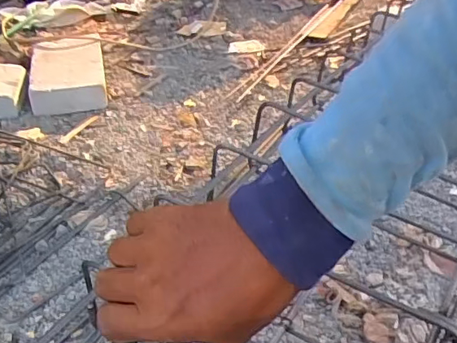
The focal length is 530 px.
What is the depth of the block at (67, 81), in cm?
150.8
